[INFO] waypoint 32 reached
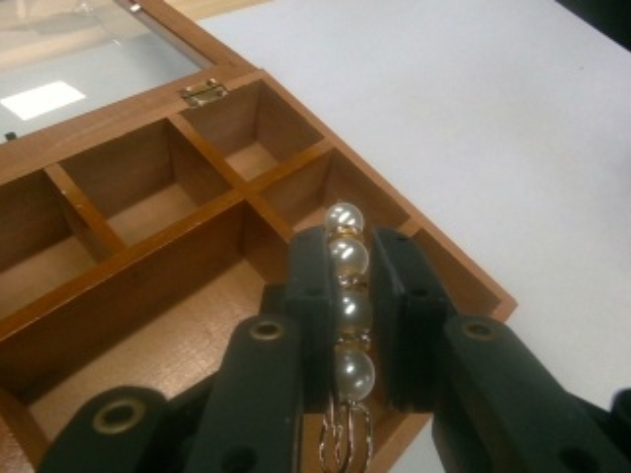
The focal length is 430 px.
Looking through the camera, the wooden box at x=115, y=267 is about 170mm away.
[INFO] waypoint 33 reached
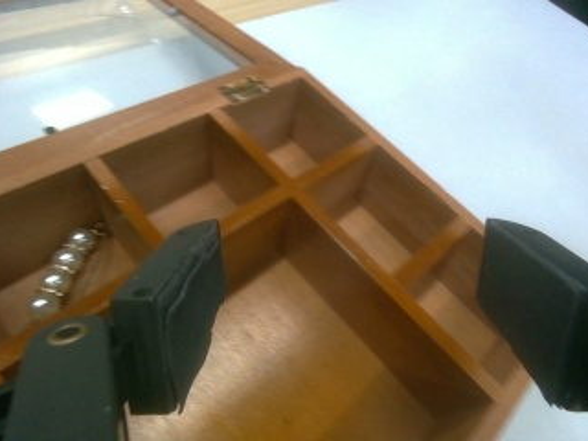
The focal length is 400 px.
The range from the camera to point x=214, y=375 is 180mm.
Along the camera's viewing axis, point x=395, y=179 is 216mm out.
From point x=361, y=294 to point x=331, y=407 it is 53mm.
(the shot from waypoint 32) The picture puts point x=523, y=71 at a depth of 421mm.
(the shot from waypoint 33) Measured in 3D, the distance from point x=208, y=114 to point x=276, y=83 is 47mm.
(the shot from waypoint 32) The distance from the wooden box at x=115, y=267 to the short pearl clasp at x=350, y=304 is 118mm.
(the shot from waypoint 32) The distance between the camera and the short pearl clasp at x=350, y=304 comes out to 91mm.
